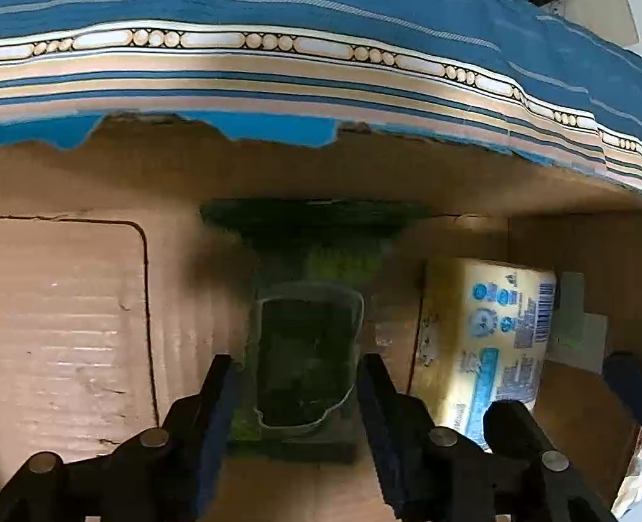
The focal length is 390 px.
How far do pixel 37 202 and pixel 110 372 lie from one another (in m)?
0.09

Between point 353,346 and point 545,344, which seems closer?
point 353,346

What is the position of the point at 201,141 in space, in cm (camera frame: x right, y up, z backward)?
(-2.3, 2.3, -7.0)

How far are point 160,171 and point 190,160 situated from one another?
0.041ft

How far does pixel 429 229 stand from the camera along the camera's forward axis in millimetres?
194

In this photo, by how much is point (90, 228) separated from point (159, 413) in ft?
0.30

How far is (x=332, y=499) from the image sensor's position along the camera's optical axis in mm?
193

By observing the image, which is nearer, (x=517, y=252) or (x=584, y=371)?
(x=584, y=371)

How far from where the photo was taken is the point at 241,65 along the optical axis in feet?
0.51

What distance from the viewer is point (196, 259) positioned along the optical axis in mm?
162

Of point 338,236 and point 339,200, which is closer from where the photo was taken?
point 339,200

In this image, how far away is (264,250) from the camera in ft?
0.55

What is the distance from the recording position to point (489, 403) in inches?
6.19

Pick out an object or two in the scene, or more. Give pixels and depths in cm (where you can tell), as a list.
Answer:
- dark green snack bag [306,339]
- open cardboard box [41,314]: 14.0 cm

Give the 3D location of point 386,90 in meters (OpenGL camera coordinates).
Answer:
(0.033, 0.084, -0.176)

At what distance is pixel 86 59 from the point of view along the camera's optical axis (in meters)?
0.13

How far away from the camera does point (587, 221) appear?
161 mm

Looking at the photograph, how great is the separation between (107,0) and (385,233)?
0.18 metres
